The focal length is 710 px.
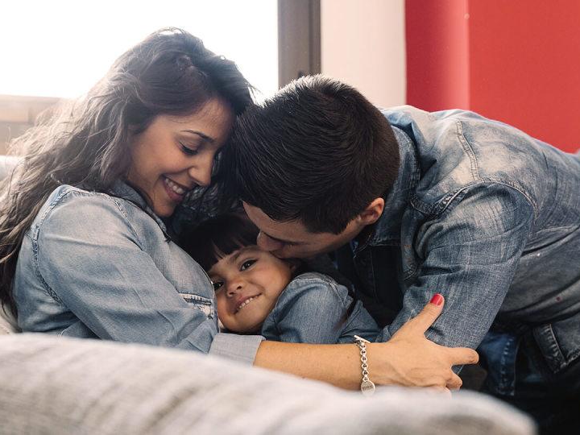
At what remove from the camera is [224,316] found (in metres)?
1.40

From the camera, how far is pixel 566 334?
1.42m

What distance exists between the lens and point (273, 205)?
119 cm

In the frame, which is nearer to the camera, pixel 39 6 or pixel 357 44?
pixel 39 6

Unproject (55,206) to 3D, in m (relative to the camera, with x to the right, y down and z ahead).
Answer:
(-0.36, -0.02, 1.08)

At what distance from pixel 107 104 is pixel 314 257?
0.51 meters

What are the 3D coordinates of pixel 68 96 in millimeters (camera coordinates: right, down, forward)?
(-772, -424, 2447)

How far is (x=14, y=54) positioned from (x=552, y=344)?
194 cm

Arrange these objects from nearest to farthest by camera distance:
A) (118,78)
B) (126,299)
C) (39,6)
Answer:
1. (126,299)
2. (118,78)
3. (39,6)

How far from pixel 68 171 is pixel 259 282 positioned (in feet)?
1.39

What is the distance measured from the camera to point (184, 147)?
1.25m

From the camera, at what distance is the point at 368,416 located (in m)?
0.30

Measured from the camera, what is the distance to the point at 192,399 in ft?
1.24

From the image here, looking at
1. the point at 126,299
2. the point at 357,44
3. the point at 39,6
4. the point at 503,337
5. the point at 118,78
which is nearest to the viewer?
the point at 126,299

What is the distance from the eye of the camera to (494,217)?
1139 mm

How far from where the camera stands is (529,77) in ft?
9.37

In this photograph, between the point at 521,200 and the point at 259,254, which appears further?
the point at 259,254

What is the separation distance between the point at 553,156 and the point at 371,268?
40 cm

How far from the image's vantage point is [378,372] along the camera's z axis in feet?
3.47

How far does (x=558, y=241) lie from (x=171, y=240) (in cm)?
72

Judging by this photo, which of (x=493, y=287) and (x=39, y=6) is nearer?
(x=493, y=287)

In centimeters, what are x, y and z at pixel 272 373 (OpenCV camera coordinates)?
(-1, 9, 40)

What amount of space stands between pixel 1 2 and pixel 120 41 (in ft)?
1.38
